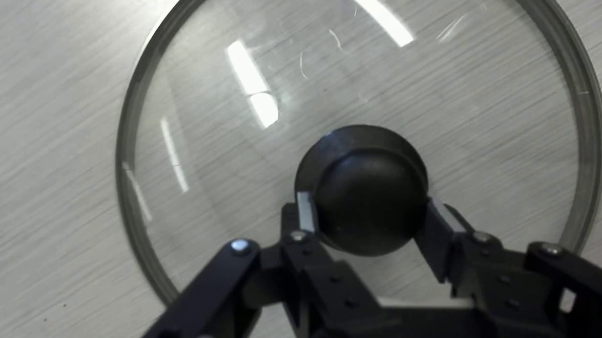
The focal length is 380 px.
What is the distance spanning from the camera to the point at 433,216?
0.15 m

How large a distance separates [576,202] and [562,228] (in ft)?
0.05

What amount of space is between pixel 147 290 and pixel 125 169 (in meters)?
0.08

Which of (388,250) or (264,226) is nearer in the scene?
(388,250)

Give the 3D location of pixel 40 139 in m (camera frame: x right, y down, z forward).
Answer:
(-0.147, -0.017, 0.210)

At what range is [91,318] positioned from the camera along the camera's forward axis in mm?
229

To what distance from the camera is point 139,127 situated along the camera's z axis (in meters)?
0.21

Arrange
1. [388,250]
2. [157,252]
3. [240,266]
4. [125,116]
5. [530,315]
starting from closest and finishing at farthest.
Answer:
[530,315]
[240,266]
[388,250]
[125,116]
[157,252]

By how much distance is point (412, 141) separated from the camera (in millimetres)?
204

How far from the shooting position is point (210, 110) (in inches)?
8.07

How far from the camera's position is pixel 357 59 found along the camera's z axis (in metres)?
0.20

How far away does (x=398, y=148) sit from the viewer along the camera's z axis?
16.2cm

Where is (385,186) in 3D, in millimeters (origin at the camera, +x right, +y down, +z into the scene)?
(34, 7, 152)

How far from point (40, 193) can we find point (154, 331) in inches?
7.01

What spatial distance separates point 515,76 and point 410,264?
115 mm

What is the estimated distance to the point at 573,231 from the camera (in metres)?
0.21

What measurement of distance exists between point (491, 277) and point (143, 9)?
19.9cm

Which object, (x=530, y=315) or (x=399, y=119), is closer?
(x=530, y=315)

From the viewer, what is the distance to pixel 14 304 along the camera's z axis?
0.23 meters

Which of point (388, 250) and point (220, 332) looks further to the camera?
point (388, 250)

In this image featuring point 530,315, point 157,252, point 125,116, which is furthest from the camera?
point 157,252

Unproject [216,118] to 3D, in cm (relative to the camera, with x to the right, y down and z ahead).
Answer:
(-4.6, -2.8, 20.6)
